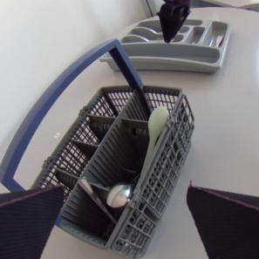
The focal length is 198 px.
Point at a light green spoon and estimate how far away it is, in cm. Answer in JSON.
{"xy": [157, 128], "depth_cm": 24.2}
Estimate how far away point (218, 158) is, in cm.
29.8
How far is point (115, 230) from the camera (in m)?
0.17
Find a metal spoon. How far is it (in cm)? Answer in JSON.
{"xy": [114, 194], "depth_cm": 20.4}
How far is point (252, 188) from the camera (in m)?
0.24
